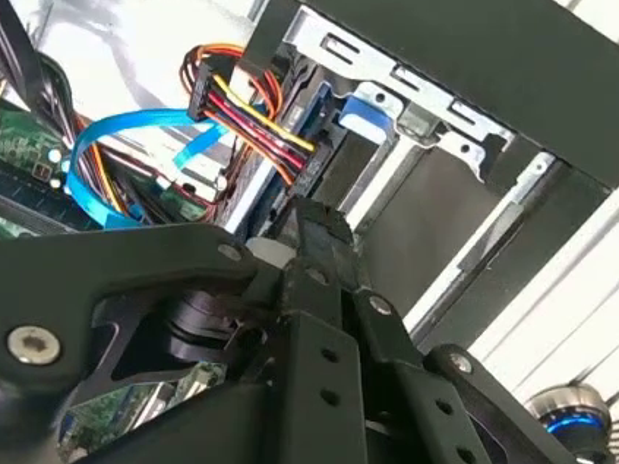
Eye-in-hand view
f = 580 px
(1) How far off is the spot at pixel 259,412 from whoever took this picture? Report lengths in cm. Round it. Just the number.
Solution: 8
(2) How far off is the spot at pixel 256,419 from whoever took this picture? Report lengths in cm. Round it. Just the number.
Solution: 8
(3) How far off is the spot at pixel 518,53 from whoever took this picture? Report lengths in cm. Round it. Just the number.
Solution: 18
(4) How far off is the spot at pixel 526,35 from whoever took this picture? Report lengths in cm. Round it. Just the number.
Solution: 18
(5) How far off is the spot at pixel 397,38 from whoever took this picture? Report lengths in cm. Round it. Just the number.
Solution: 18
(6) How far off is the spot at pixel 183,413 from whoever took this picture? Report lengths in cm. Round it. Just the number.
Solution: 7
